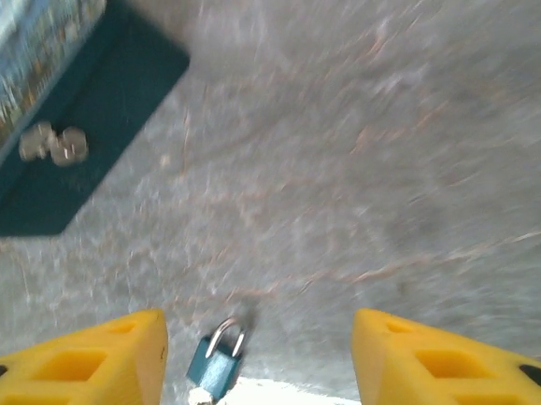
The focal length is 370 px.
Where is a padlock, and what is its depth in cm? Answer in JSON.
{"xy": [215, 365], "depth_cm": 19.5}
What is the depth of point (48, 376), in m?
0.07
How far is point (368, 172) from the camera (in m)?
0.19
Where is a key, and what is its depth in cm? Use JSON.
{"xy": [199, 400], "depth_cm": 20.8}
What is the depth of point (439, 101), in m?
0.18
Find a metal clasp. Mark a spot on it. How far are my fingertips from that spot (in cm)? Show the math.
Where the fingertips would meet: pixel (259, 326), depth: about 9.3 cm
Metal clasp: pixel (53, 144), depth: about 19.9 cm
Forward = object depth - fingertip depth = 19.9 - 9.3 = 10.6 cm
Right of the fingertips: about -11.2 cm
Down from the fingertips: about -6.0 cm
Total distance = sqrt(forward^2 + right^2 + down^2) = sqrt(10.6^2 + (-11.2)^2 + (-6.0)^2) = 16.5 cm
